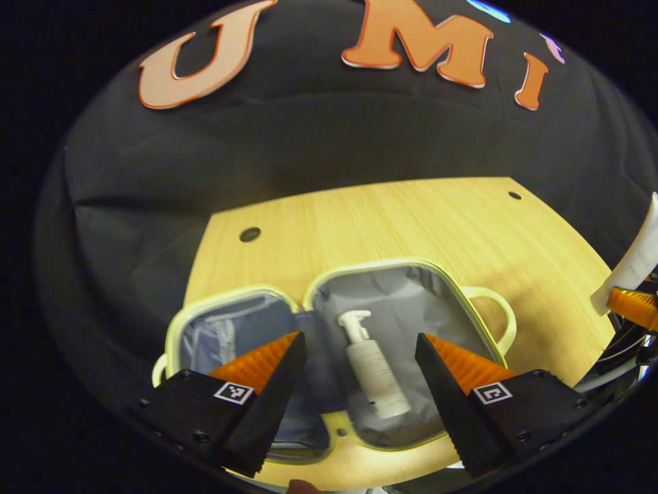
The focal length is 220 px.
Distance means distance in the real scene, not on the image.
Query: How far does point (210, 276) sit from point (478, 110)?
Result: Roughly 84.7 centimeters
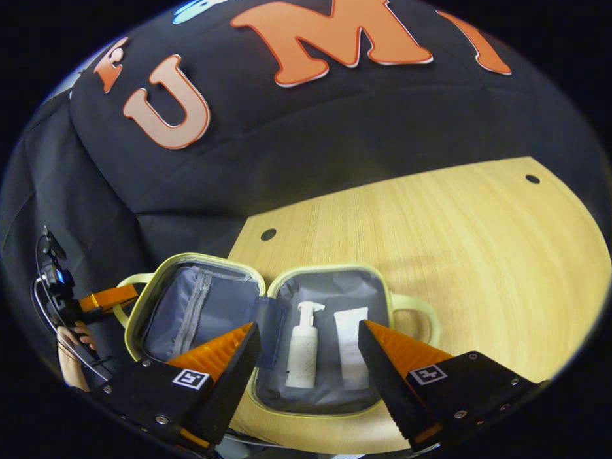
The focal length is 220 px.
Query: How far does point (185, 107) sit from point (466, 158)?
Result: Roughly 79.1 centimeters
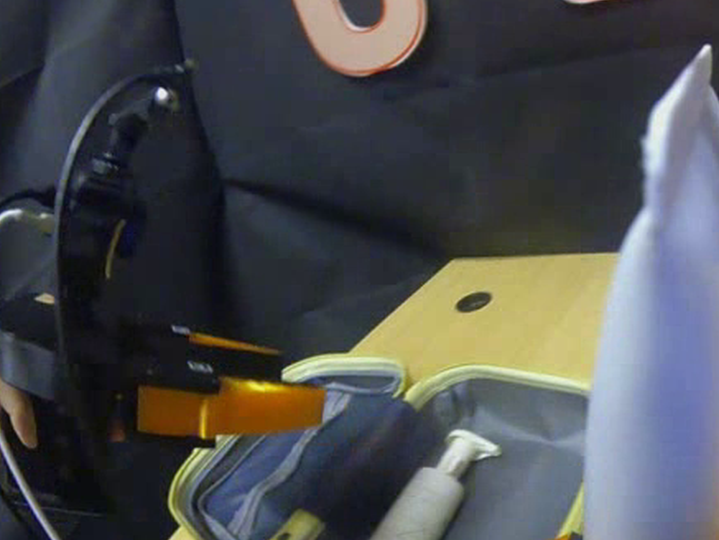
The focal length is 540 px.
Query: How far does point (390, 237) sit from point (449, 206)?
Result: Roughly 16.8 centimeters
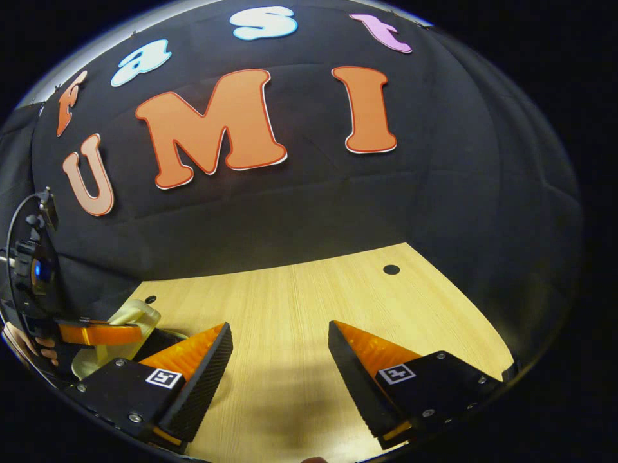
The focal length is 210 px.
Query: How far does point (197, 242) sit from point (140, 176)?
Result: Roughly 29.1 centimeters
